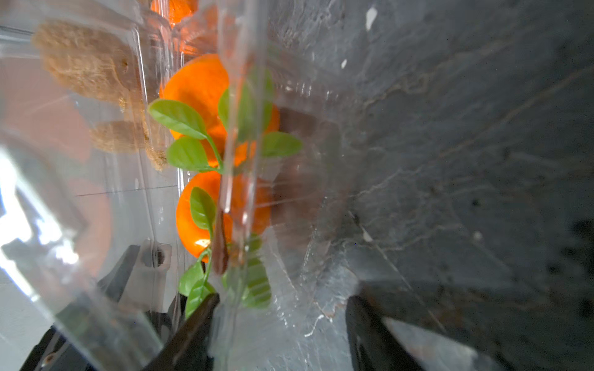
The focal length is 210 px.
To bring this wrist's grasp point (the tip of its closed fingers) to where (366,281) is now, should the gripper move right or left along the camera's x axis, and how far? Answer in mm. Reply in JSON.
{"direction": "right", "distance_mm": 33}

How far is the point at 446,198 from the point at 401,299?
3.8cm

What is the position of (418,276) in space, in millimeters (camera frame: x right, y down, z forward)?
(44, 28, 69)

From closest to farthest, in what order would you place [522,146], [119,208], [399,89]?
[522,146] < [399,89] < [119,208]

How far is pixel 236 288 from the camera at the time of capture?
92mm

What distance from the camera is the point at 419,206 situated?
0.219 feet

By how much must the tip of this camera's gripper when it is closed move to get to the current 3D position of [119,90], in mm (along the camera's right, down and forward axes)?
(-207, -162, 163)

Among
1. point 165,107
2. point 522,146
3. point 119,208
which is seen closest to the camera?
point 522,146

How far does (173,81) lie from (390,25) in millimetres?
97

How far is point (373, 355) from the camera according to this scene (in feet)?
0.224

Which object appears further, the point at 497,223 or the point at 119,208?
the point at 119,208

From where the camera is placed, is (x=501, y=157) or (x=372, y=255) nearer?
(x=501, y=157)

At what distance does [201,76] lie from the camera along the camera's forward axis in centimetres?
9.9

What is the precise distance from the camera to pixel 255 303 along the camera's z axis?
0.319ft

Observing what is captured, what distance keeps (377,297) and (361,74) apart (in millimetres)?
82

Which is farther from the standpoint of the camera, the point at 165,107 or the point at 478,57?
the point at 165,107

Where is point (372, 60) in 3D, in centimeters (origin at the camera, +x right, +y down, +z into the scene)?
(3.1, -4.2, 7.5)

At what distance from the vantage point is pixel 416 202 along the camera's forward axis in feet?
0.221

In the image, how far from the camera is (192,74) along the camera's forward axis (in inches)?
3.96

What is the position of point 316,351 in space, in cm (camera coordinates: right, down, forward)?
(1.8, 9.3, 12.5)

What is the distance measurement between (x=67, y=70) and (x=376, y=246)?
0.331m

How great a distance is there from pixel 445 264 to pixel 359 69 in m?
0.069

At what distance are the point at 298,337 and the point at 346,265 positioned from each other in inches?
3.08

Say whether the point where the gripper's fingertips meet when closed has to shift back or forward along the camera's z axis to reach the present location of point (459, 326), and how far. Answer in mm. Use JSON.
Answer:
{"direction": "back", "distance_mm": 35}

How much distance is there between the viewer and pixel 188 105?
9.7 cm

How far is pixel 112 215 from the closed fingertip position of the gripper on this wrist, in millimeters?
533

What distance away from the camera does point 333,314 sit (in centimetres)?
10.8
